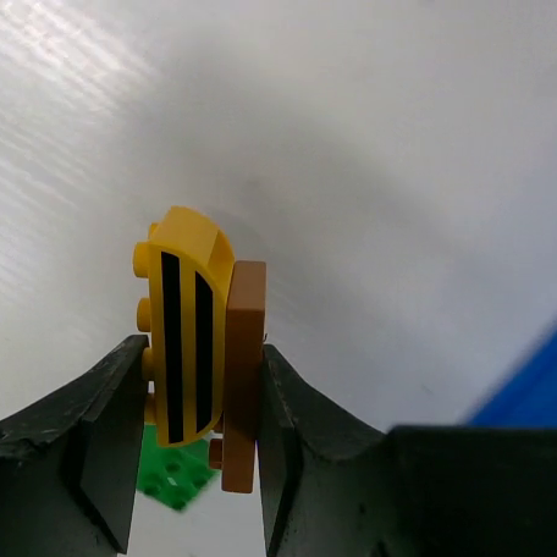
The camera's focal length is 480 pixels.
**Question:** How long is the striped yellow lego at (x=186, y=259) please?
**Answer:** 6.6 cm.

**Question:** Quick check: how far is the striped yellow lego at (x=186, y=259) from the green brick at (x=172, y=473)?
**Answer:** 13.8 cm.

